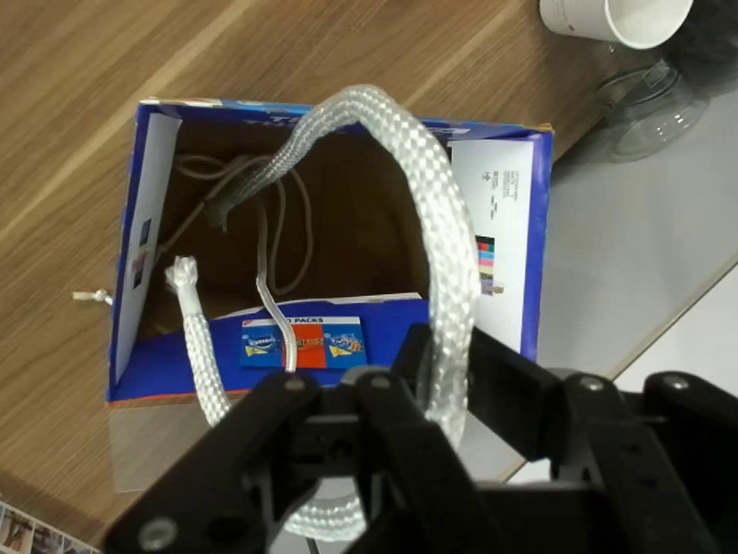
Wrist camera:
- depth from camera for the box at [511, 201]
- 14.3 inches
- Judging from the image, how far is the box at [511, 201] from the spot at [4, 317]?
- 17.2 inches
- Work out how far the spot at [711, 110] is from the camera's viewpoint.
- 22.3 inches
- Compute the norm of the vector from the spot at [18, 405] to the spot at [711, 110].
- 28.2 inches
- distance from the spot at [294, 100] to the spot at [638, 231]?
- 12.9 inches
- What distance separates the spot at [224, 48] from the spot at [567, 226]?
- 14.4 inches
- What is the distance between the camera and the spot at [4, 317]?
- 19.0 inches
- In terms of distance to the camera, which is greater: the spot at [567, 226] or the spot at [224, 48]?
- the spot at [567, 226]
